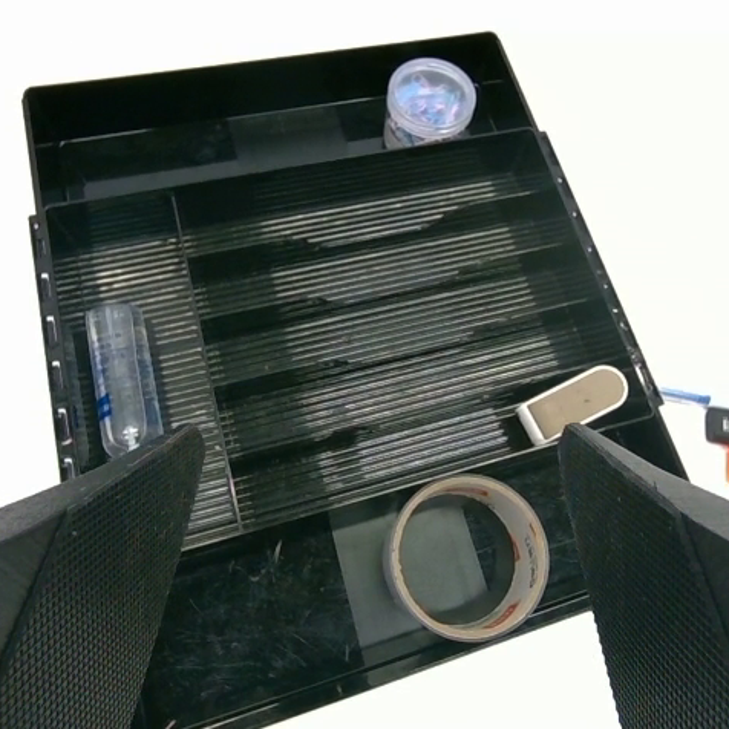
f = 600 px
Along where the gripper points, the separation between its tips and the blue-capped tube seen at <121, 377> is 13.7 cm.
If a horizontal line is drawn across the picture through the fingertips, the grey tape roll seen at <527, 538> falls below it.
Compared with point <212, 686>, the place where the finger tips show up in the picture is higher.
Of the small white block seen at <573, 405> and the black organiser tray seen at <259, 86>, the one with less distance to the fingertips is the small white block.
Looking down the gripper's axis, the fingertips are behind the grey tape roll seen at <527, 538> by 6.8 cm.
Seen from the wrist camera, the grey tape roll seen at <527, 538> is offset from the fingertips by 7.6 cm right.
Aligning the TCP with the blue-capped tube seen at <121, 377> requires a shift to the left.
